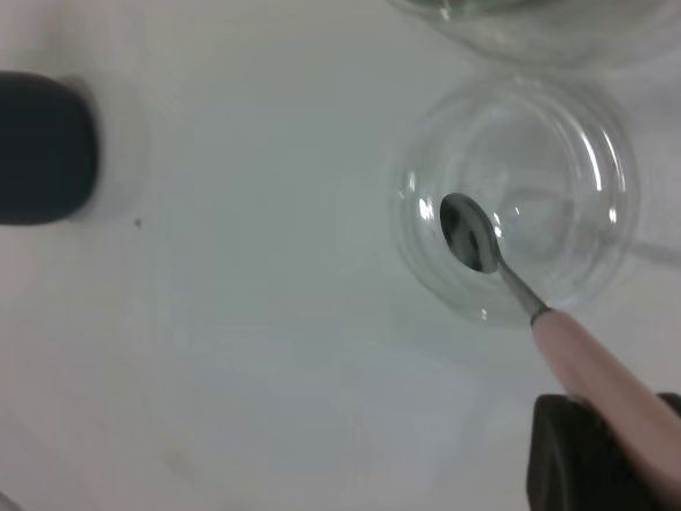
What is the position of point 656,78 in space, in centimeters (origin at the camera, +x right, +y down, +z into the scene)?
(9.9, -5.5, 22.1)

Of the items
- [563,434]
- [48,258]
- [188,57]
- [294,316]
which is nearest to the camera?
[563,434]

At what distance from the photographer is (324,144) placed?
0.32 metres

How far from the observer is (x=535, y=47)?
246 millimetres

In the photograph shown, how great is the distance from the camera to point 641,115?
22.5 cm

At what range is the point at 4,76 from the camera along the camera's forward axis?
41.3 centimetres

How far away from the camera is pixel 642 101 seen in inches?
8.85

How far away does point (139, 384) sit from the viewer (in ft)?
1.42

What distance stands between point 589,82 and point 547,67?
1.6 cm

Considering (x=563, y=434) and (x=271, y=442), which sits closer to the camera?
(x=563, y=434)

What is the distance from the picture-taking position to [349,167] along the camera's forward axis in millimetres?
307

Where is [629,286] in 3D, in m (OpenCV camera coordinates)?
(0.095, 0.010, 0.233)

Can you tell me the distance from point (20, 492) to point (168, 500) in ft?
0.68

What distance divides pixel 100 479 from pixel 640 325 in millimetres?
375

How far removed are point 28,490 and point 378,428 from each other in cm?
36.7

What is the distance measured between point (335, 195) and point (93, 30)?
221 mm

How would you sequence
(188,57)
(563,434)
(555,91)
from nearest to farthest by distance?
1. (563,434)
2. (555,91)
3. (188,57)

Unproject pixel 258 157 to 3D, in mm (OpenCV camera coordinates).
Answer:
(-40, -48, 345)

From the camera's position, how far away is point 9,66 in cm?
50.8

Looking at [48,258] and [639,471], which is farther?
[48,258]

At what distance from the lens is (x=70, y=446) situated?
49.6 cm

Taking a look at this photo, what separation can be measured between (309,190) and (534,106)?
115 mm

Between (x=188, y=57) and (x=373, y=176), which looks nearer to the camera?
(x=373, y=176)
